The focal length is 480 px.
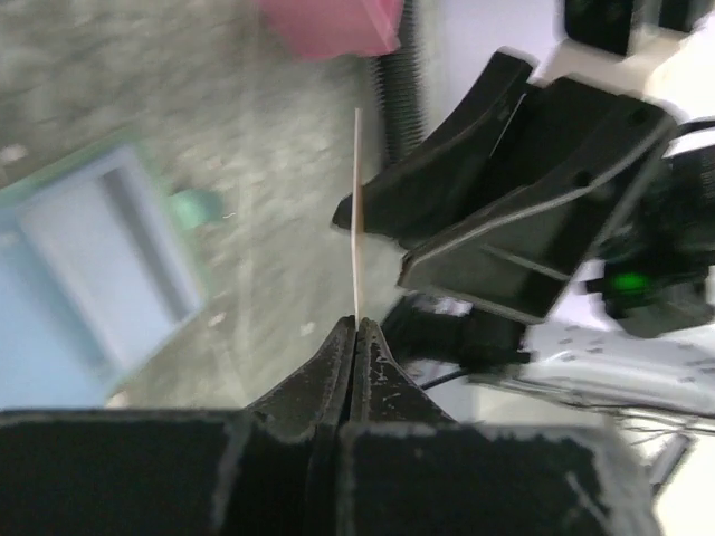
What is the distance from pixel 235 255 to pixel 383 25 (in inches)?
7.03

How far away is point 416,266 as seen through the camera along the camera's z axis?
0.577 feet

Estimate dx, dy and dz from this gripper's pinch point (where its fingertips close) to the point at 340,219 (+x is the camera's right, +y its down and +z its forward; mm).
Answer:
(-8, -40, 67)

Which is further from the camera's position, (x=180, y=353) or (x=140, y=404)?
(x=180, y=353)

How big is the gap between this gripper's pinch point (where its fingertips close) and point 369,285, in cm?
35.3

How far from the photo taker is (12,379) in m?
0.19

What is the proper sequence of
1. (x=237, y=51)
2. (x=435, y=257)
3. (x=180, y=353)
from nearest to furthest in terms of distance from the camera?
(x=435, y=257), (x=180, y=353), (x=237, y=51)

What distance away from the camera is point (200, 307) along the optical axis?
11.49 inches

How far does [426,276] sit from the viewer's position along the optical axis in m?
0.18

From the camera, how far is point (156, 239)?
0.24 metres

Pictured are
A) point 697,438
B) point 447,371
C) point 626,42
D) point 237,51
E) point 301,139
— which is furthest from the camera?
point 697,438

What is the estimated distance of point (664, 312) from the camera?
0.29m

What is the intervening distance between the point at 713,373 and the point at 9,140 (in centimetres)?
55.6

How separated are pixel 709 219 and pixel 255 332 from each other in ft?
0.92

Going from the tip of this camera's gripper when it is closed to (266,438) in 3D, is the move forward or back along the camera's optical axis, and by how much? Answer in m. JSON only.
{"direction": "back", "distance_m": 0.110}

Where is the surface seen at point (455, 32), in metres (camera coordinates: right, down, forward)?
(0.143, -0.343, 0.696)

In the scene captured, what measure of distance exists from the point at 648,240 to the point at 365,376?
0.799 feet

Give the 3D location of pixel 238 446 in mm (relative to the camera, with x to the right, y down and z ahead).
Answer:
(-8, 13, 35)

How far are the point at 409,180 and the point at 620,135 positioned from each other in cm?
8.6

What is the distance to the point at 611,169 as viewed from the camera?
17.7 centimetres

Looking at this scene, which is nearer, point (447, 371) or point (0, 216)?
point (0, 216)

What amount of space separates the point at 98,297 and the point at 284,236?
160 millimetres

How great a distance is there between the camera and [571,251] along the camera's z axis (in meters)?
0.20

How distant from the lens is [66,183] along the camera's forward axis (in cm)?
20.5

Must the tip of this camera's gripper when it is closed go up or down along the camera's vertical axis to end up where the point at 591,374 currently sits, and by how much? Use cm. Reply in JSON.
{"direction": "down", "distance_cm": 9.0}

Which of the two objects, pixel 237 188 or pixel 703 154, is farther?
pixel 237 188

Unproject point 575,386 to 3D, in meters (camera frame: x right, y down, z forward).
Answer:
(0.232, 0.126, 0.499)
